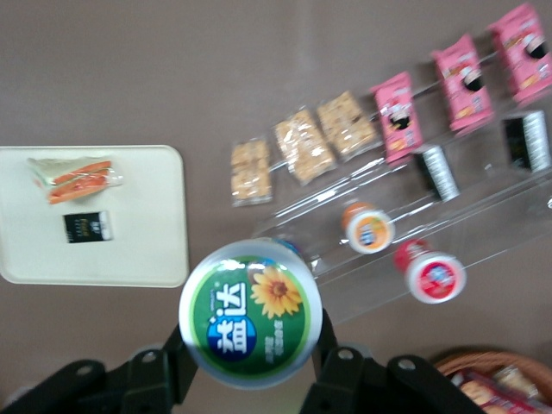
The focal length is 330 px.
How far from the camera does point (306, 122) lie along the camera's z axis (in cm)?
54.1

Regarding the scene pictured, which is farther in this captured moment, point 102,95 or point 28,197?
point 28,197

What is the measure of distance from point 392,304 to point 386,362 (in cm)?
12.2

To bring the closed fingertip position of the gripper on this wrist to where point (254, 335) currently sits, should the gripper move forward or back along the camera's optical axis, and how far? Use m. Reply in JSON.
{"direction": "back", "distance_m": 0.034}

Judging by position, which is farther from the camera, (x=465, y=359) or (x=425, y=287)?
(x=465, y=359)

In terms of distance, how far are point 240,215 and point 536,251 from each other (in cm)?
53.1

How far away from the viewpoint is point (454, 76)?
0.482 metres

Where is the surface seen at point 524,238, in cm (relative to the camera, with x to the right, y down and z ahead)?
(43.2, 5.4, 57.9)

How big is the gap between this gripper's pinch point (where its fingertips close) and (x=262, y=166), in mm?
414

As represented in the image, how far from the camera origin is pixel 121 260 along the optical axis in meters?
0.636

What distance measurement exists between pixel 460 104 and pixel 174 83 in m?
0.462

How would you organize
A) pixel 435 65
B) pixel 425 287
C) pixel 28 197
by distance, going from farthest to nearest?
pixel 28 197, pixel 435 65, pixel 425 287

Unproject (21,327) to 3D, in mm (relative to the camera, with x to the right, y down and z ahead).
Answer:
(-530, 246, 677)

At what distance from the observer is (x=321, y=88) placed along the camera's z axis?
559mm

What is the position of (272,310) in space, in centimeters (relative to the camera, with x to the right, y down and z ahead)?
(-0.3, 3.8, 12.2)

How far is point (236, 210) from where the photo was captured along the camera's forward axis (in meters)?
0.605

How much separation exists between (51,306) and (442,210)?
0.777 metres

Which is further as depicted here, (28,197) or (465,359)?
(28,197)

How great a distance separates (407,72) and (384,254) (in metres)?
0.315

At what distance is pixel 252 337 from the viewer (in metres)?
0.121

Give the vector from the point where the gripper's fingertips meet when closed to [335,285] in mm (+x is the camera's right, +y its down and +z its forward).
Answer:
(114, 90, 462)

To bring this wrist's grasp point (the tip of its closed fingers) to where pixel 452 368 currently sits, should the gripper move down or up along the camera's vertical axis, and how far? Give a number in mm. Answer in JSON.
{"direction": "down", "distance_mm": 236}

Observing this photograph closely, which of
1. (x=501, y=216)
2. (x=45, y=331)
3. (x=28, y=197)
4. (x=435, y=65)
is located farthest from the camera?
(x=45, y=331)

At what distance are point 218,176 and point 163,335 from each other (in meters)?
0.339

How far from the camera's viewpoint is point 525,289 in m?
0.596

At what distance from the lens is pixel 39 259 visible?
0.647 meters

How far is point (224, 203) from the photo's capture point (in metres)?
0.605
